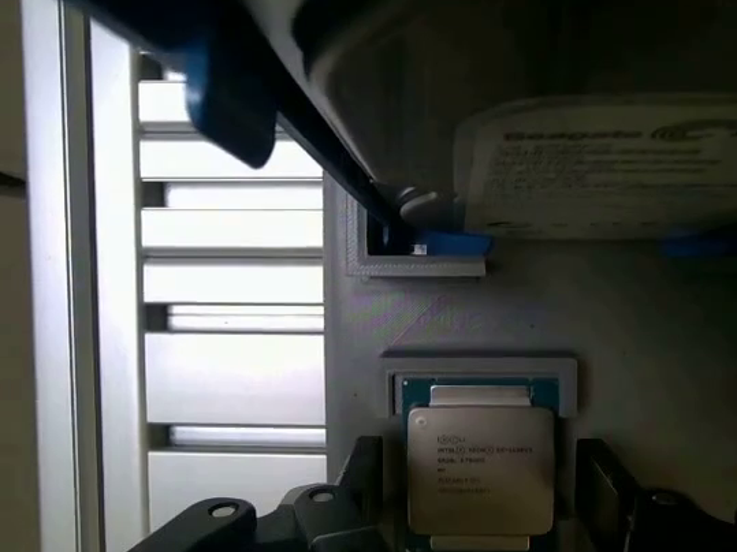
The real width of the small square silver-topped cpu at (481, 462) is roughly 41 mm.
